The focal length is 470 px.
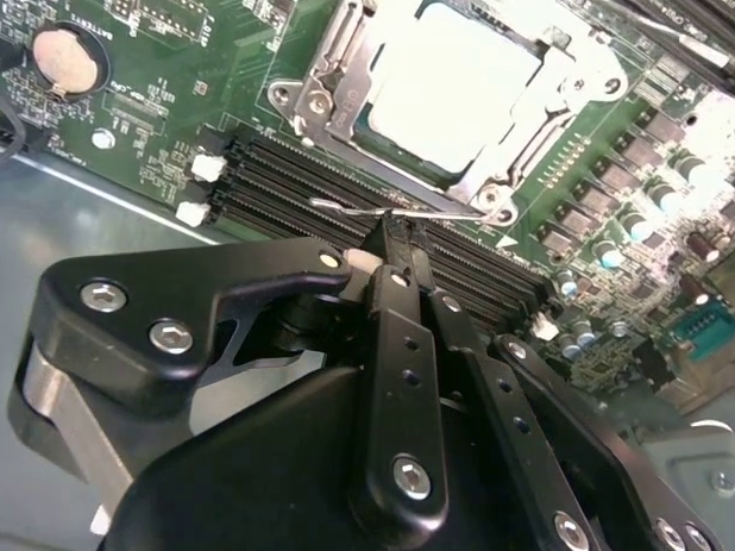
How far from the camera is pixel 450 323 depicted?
0.117m

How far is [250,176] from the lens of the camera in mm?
175

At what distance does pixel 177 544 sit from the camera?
0.050 m

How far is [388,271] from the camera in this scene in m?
0.122

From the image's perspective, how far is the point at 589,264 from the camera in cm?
19.6

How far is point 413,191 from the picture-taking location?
0.584 feet

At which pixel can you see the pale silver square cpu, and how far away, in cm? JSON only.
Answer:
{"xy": [454, 86], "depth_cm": 14.8}

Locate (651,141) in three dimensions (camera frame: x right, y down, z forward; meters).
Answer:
(0.098, -0.046, 0.162)

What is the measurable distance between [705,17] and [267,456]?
0.560 ft

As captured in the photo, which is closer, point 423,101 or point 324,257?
point 324,257

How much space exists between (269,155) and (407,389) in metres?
0.117

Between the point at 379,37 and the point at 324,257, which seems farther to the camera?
the point at 379,37

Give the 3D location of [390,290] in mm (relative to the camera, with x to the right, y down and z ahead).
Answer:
(6, 4, 114)

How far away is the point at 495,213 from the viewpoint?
0.596 ft

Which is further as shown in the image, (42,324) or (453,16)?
(453,16)

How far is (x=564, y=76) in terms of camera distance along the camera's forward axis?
0.485 ft

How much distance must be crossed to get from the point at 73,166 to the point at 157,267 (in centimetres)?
12.9
